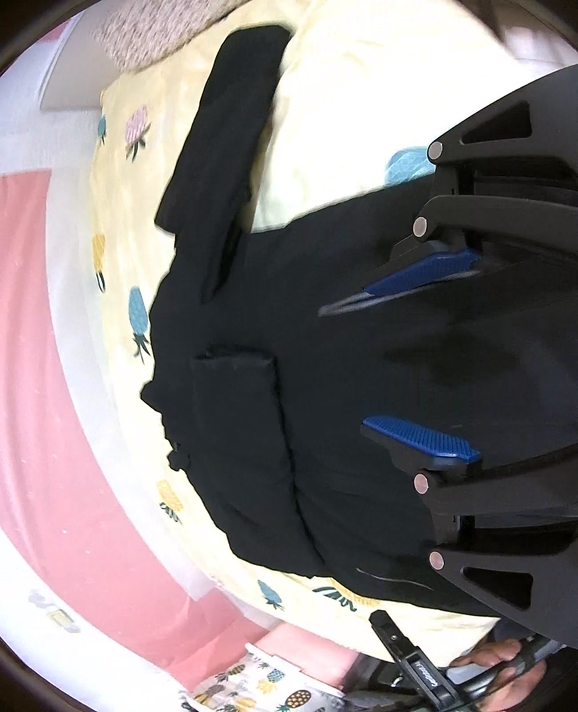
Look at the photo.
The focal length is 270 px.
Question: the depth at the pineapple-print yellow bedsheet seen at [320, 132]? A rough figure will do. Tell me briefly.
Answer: Somewhere near 20 centimeters.

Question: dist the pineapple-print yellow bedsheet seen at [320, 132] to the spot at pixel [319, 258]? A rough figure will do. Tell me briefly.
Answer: Around 15 centimeters, point to point.

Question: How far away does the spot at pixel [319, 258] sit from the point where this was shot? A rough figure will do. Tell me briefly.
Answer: Estimated at 21 centimeters.

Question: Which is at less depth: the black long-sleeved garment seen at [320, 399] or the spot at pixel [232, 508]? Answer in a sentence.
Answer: It's the black long-sleeved garment seen at [320, 399].

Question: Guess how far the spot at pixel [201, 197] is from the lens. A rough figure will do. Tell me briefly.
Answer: Maybe 26 centimeters.

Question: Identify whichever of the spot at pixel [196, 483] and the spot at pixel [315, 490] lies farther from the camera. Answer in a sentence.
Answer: The spot at pixel [196, 483] is more distant.

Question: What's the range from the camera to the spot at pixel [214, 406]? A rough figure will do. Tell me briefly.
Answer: 30 centimeters, roughly.

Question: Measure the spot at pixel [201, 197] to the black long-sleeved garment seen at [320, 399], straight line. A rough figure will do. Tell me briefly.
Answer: About 25 centimeters.

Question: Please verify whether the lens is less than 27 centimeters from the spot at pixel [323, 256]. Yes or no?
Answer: yes

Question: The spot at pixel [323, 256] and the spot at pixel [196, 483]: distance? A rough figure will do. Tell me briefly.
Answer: 45 centimeters

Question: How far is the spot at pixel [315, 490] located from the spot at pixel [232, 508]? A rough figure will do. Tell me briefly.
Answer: About 14 centimeters, straight-line.

